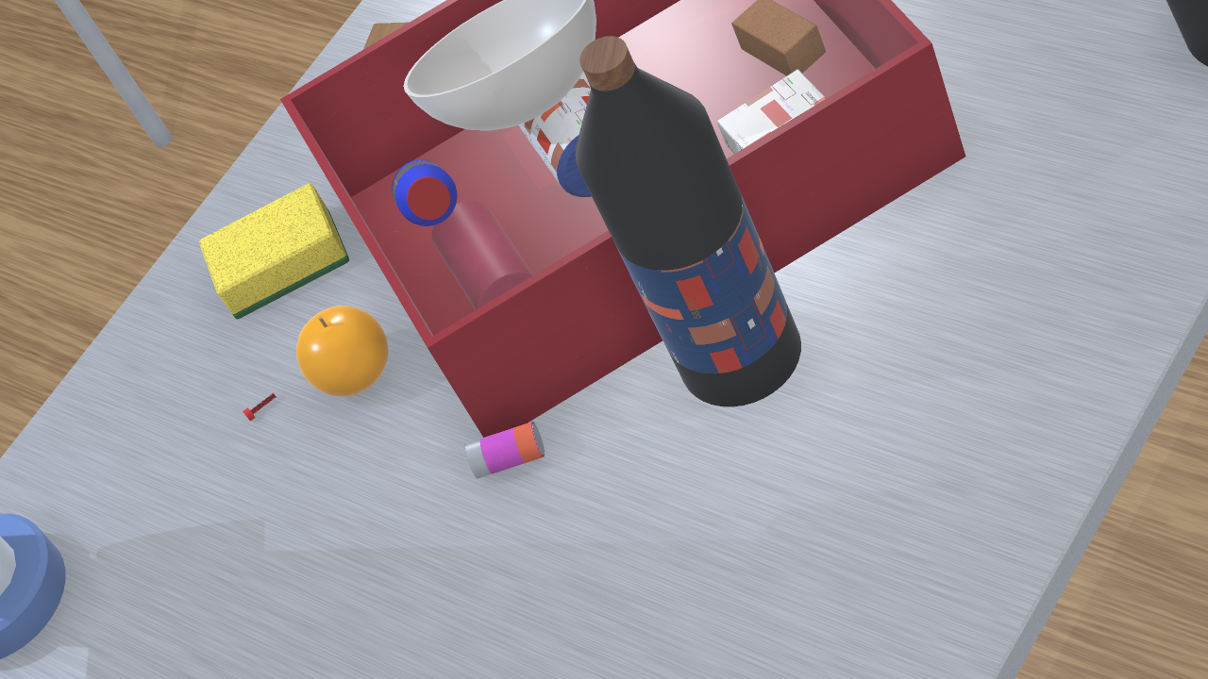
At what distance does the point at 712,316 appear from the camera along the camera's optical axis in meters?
1.541

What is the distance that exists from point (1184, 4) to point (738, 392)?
1.327 feet

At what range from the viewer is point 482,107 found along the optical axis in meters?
1.671

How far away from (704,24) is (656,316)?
372mm

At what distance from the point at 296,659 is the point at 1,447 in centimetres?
168.2

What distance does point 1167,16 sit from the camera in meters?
1.708

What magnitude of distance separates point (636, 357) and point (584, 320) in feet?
0.214

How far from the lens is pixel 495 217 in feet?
5.890

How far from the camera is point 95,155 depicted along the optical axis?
3.477m

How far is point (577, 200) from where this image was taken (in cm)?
177.9

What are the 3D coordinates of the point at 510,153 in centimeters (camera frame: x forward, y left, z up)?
(183.2, 7.3, 14.5)

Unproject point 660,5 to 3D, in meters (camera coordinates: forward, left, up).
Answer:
(1.869, -0.045, 0.266)

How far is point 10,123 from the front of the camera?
358.5 centimetres

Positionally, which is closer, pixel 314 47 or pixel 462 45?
pixel 462 45

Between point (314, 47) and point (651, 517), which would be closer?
point (651, 517)

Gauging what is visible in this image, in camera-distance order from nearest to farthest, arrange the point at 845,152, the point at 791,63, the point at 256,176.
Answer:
the point at 845,152, the point at 791,63, the point at 256,176

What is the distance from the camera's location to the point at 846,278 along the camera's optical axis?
5.434 feet
